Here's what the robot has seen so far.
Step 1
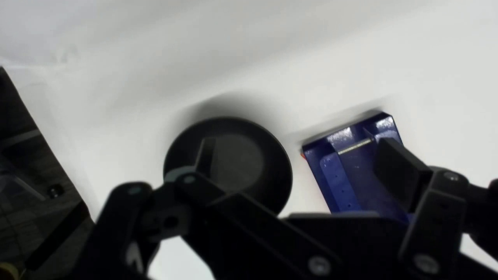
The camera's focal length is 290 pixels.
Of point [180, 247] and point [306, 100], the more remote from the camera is point [180, 247].
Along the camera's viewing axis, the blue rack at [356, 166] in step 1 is 16 inches out.
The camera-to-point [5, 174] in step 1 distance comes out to 54 inches.
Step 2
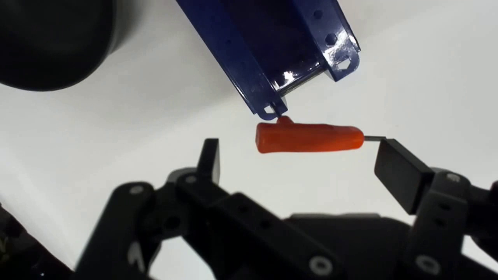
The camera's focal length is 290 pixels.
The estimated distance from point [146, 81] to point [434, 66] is 13 inches.
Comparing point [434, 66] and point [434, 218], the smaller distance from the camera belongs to point [434, 218].
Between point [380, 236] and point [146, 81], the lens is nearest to point [380, 236].
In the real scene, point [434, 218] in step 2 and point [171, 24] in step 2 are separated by 12 inches, point to point.
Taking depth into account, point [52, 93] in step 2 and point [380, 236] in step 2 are 16 inches apart.
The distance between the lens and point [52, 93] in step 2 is 14 inches.
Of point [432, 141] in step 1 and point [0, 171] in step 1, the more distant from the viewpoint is point [0, 171] in step 1.
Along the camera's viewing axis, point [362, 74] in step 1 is 16 inches out.
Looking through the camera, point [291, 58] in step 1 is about 16 inches away.
